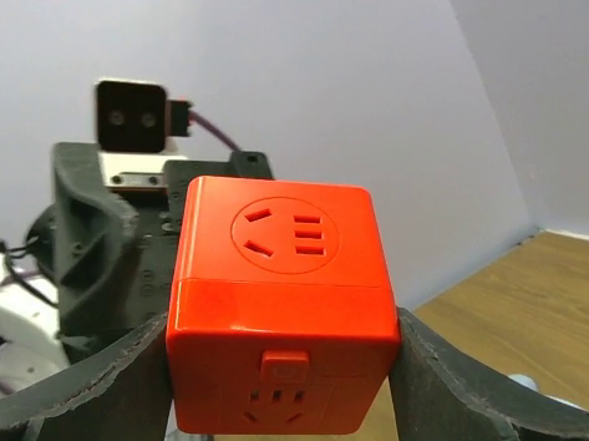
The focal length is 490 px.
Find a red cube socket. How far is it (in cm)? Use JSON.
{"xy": [283, 338], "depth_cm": 11.9}
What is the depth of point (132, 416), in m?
0.104
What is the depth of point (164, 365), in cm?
12.9
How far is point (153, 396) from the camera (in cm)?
11.9
